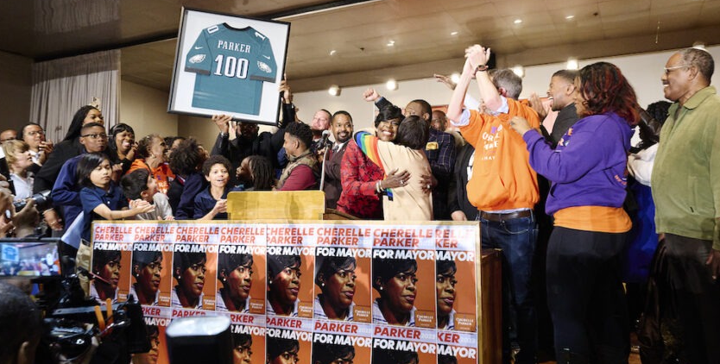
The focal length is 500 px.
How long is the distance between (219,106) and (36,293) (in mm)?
1464

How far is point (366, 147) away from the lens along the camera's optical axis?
339 cm

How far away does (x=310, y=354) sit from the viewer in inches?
101

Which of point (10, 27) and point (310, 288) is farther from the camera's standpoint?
point (10, 27)

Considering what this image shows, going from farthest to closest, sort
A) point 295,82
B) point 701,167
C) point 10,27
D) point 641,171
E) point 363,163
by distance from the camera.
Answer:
1. point 295,82
2. point 10,27
3. point 363,163
4. point 641,171
5. point 701,167

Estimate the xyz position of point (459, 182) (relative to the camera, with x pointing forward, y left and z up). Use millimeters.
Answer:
(3595, -722, -2)

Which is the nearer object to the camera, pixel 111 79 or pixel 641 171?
pixel 641 171

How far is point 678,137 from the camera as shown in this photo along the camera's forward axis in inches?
90.6

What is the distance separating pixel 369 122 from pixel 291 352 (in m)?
7.54

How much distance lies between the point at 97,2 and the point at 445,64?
5737mm

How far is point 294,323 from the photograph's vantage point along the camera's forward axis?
2.62m

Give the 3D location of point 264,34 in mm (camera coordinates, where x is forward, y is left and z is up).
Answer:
(3206, 616, 952)

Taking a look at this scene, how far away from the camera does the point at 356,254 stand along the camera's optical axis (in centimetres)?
251

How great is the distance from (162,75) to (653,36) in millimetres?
9349

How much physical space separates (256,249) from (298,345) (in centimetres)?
56

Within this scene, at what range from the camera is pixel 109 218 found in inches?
132

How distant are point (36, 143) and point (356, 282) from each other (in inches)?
183

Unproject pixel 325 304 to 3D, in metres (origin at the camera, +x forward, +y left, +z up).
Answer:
(2.55, 0.17, -0.62)

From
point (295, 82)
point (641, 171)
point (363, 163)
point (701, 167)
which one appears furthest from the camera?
point (295, 82)

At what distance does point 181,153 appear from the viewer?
4.73 metres

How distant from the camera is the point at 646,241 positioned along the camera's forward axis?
9.75ft

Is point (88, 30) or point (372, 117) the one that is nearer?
point (88, 30)

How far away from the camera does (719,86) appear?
23.6 feet
